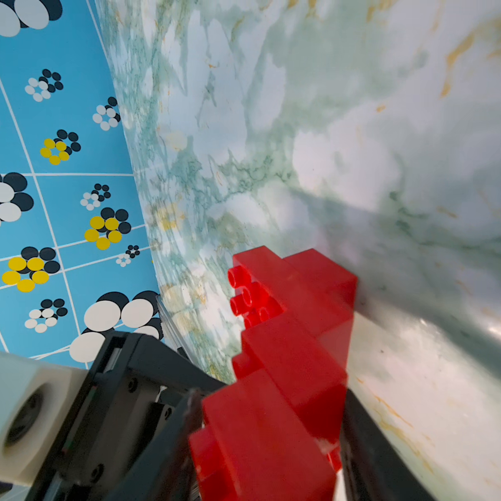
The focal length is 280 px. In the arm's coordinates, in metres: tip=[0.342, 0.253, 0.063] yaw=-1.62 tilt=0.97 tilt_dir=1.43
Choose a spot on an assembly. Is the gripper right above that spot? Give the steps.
Assembly: pixel (288, 356)
Spot straight below the gripper: (365, 340)
Offset right in the picture: about 0.009 m, after correcting for the viewing angle (in raw pixels, the point is left of the landing spot)
Offset up in the picture: about 0.024 m, after correcting for the viewing angle (in raw pixels, the point is below the landing spot)
Picture right, in the arm's axes = (cos(yaw), sin(yaw)) = (cos(-1.62), sin(-1.62)) = (-0.049, -0.999)
Picture up, in the arm's axes = (-sin(yaw), cos(yaw)) = (0.999, -0.049)
Move = offset right * picture right + offset up * picture up = 0.009 * (-0.049, -0.999) + 0.024 * (0.999, -0.049) = (0.024, -0.010) m
New position = tip + move = (0.342, 0.253) + (0.024, -0.010) = (0.366, 0.243) m
Length of the move = sqrt(0.024^2 + (-0.010)^2) = 0.026 m
Lined up (within 0.02 m)? 0.026 >= 0.02, so no
